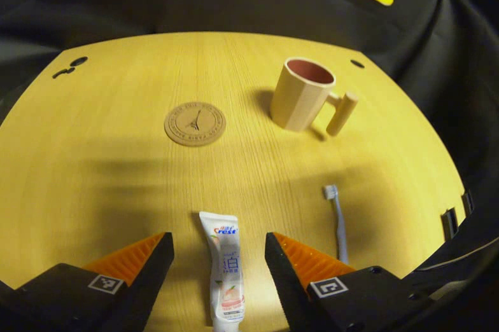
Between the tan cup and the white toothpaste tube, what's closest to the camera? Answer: The white toothpaste tube.
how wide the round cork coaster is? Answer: 8.8 cm.
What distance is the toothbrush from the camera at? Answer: 23.0 cm.
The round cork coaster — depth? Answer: 28.7 cm.
